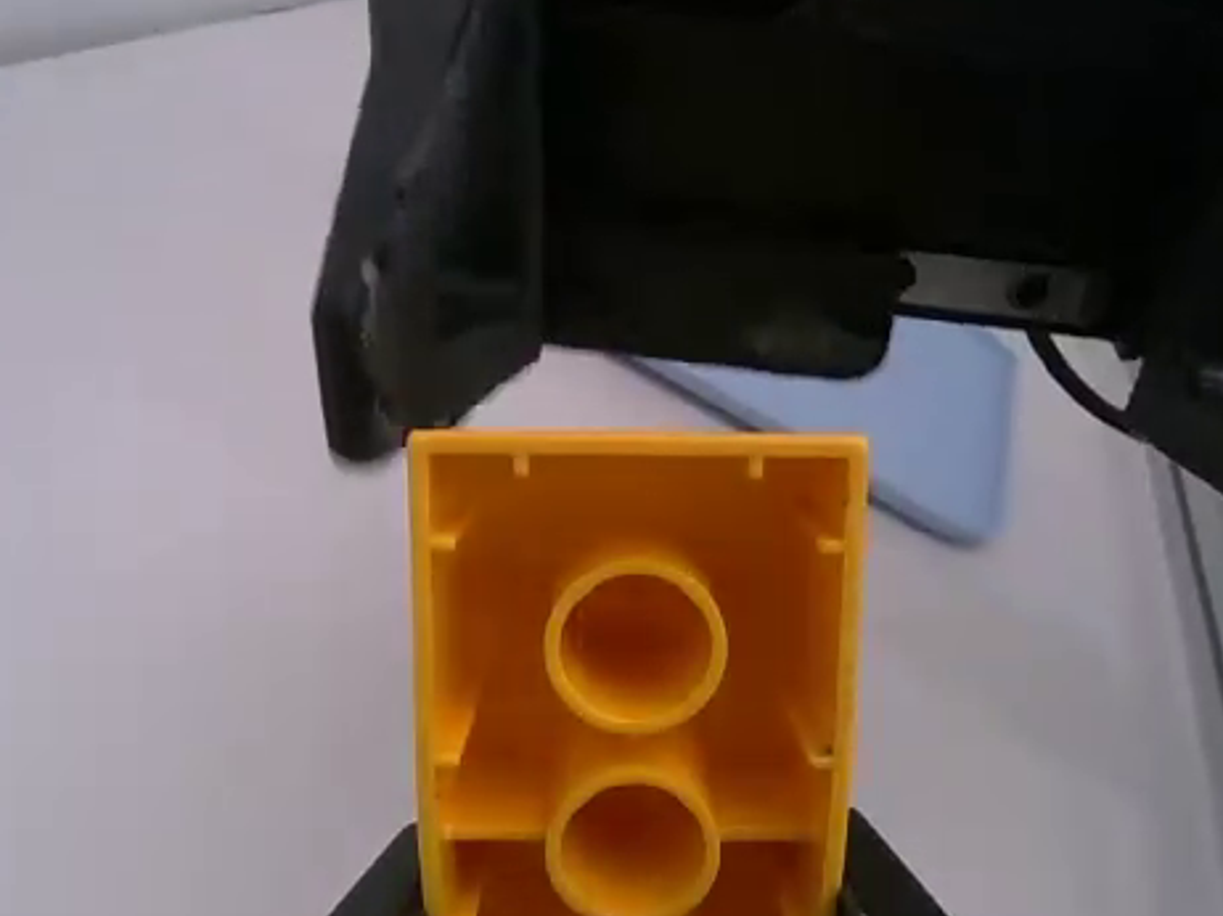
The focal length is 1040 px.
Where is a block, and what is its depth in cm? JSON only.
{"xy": [636, 758], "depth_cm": 7.6}
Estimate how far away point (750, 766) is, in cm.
8.2
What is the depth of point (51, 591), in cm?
30.5
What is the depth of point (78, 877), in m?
0.249
